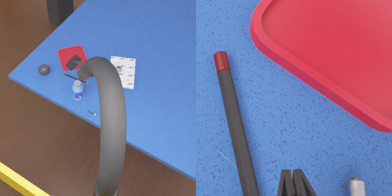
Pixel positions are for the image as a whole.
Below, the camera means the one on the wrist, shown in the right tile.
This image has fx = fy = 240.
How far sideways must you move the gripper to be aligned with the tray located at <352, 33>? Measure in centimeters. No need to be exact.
right 6 cm
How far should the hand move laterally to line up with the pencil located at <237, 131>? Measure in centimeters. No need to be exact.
left 3 cm
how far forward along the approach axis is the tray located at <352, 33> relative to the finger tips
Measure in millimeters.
100 mm
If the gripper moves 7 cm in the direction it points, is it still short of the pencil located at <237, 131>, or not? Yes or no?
no
